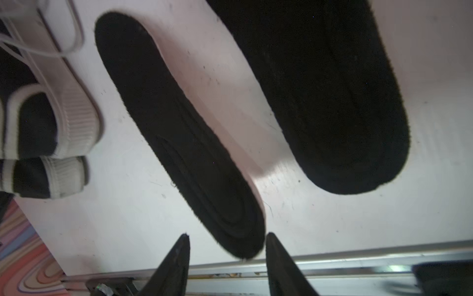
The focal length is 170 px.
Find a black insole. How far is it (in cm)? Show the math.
Location: (189, 150)
Edge pixels: (101, 16), (257, 252)
Span in pixels = sqrt((257 - 101)^2 + (252 - 16)^2) = 283 px
Physical span: about 26.1 cm
Depth = focal length * physical span / span in pixels = 170 * 26.1 / 283 = 15.7 cm
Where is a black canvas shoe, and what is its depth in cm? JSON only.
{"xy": [43, 177], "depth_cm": 21.5}
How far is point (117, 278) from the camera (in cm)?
34.1
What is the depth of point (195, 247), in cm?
22.2
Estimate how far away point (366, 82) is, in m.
0.102
